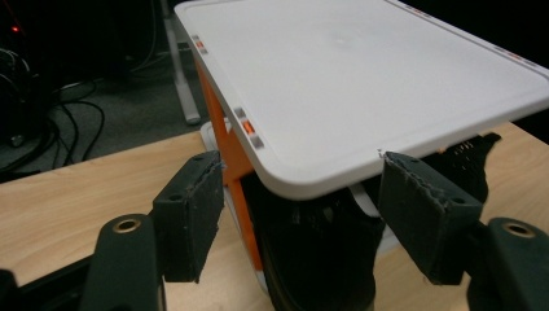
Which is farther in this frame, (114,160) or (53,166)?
(53,166)

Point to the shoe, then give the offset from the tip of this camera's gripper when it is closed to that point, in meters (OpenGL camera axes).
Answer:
(317, 259), offset (0.022, -0.071, -0.097)

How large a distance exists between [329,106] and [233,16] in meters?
0.158

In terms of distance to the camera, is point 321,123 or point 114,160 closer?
point 321,123

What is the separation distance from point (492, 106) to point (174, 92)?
162.5 cm

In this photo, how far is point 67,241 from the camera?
285 mm

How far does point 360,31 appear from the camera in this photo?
254 millimetres

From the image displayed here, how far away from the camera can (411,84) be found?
0.639 feet

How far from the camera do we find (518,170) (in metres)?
0.378

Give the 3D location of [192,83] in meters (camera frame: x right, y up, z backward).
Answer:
(-0.488, 0.430, -1.630)

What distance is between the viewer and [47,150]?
125.3 centimetres

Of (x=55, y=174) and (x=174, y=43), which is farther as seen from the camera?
(x=174, y=43)

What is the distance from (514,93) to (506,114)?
26 mm

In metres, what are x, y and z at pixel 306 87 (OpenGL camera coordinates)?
(0.020, 0.047, -0.188)

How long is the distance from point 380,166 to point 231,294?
191 millimetres

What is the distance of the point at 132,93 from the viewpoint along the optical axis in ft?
5.174

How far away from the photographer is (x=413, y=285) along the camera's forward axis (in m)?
0.268

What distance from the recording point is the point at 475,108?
17.8 centimetres
